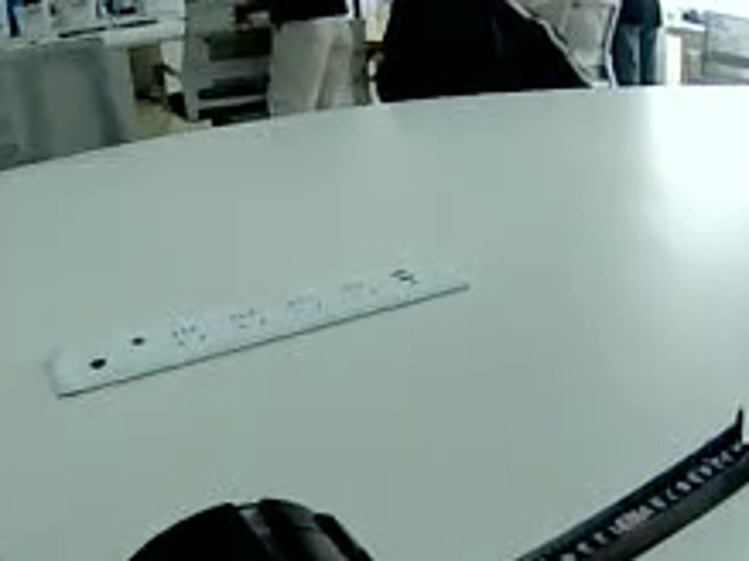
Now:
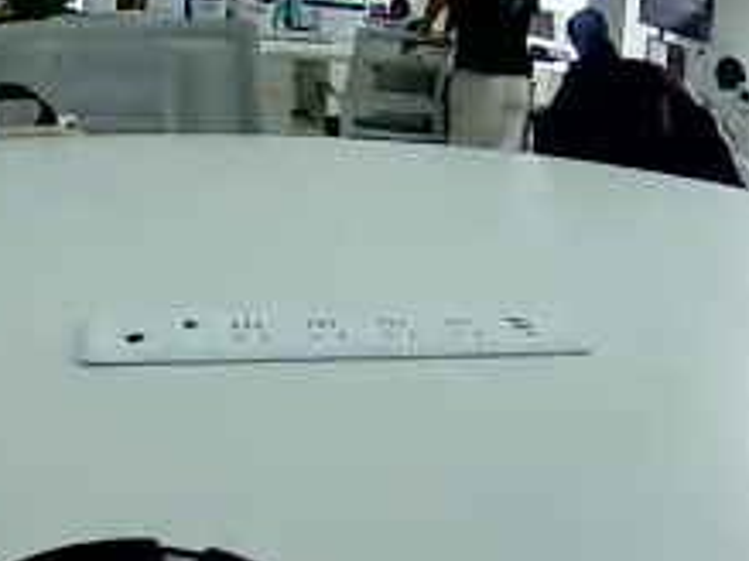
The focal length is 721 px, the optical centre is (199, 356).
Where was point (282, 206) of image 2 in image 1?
[172, 212]
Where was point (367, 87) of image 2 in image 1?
[203, 59]
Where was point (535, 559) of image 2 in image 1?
[460, 460]
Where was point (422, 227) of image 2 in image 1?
[298, 204]
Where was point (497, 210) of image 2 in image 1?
[359, 170]
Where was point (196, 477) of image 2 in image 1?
[190, 462]
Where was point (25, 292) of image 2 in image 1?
out of view
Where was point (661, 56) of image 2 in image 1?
out of view
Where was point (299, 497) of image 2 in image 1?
[272, 458]
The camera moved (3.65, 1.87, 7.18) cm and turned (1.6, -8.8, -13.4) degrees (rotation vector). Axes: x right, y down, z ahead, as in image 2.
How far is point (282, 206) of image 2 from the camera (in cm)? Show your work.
Match in image 1: (172, 212)
Lens distortion: small
Corrected for the turn = (172, 212) rotated by (-1.6, 8.8, 13.4) degrees = (314, 242)
Shift in y = 242 − 206 = 36 px
Pixels from centre = 242 − 356 = -114 px
Depth = (focal length × move down − pixels from centre × move ahead) / shift = (721 × 1.87 − (-114) × 7.18) / 36 = (1348.27 − (-818.52)) / 36 = 2166.79 / 36 = 60.2 cm
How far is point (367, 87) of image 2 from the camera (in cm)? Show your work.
Match in image 1: (203, 59)
Lens distortion: too large to triangulate
Depth ≈ 284.9 cm
